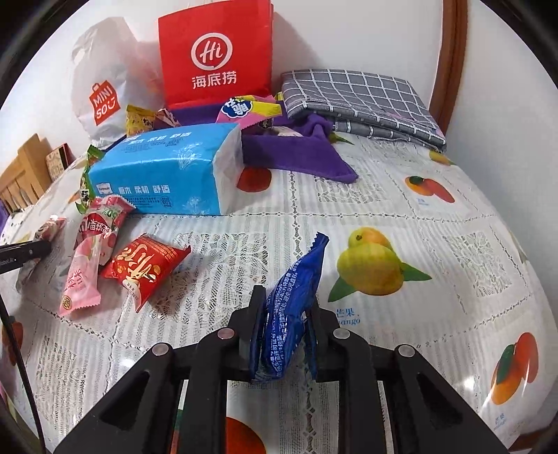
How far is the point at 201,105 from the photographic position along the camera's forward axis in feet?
1.16

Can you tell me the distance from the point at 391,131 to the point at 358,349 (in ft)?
1.25

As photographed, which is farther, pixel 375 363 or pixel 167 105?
pixel 167 105

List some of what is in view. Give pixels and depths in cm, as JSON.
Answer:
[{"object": "tissue pack", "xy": [167, 168], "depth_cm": 14.5}, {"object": "blue packet", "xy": [296, 293], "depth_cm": 9.2}]

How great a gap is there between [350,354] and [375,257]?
0.10 m

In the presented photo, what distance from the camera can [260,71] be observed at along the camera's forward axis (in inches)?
12.51

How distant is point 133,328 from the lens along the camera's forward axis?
4.07 inches

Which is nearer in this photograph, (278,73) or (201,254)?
(201,254)

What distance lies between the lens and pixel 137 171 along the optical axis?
0.483 ft

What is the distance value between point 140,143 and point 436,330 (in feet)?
0.96

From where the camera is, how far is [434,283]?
13.3cm

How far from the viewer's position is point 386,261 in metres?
0.15

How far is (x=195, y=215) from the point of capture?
0.18 meters

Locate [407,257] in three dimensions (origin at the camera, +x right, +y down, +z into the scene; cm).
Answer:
(9.8, 1.6, 15.1)

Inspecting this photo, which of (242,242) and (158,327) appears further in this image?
(242,242)

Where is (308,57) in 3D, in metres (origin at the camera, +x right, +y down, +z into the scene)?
(0.057, -0.425, 0.374)

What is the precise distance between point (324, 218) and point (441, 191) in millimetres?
188

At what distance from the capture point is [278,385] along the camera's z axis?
92 millimetres
